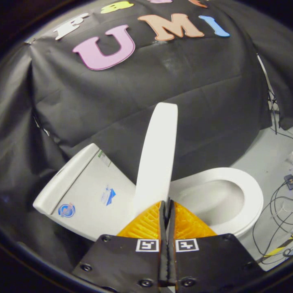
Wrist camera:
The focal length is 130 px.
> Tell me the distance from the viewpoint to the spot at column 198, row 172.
0.825 m
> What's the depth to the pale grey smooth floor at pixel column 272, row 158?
0.628 m
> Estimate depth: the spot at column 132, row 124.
0.659 m
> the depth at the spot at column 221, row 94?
0.616 m
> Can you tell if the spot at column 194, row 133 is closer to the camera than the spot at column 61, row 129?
no
